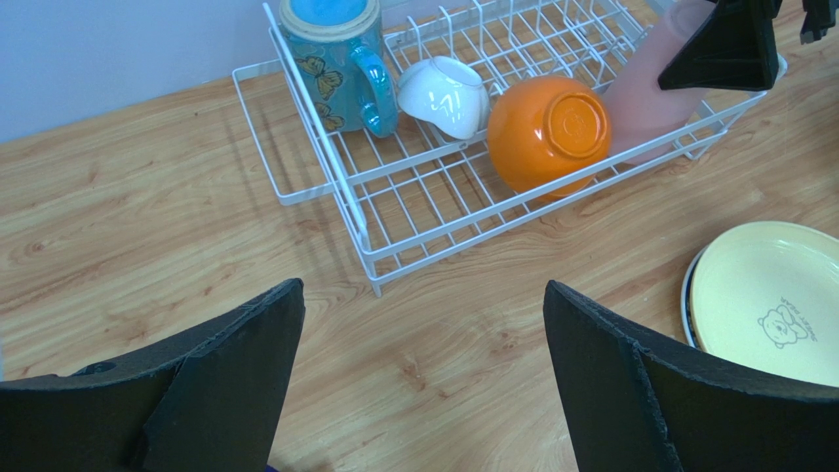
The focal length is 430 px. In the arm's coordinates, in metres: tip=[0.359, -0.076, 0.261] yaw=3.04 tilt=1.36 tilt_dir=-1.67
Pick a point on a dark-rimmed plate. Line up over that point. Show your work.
Dark-rimmed plate: pixel (685, 295)
Spot straight below the gripper: (424, 397)
Error right in the image ~ 0.241 m
Error up in the image ~ 0.087 m
Image right, in the arm's axes = (cos(yaw), sin(yaw)) = (cos(3.04), sin(3.04)) = (-0.995, 0.101)
Image up, in the arm's axes = (-sin(yaw), cos(yaw)) = (-0.101, -0.995)
Move = error right * image right + error up * image up = 0.241 * (-0.995, 0.101) + 0.087 * (-0.101, -0.995) = (-0.249, -0.062) m
Goal = tip + move = (0.359, -0.076) + (-0.249, -0.062) = (0.110, -0.138) m
Distance to move = sqrt((-0.249)**2 + (-0.062)**2) = 0.257 m
Lined up before moving (within 0.02 m)? 0.257 >= 0.02, so no
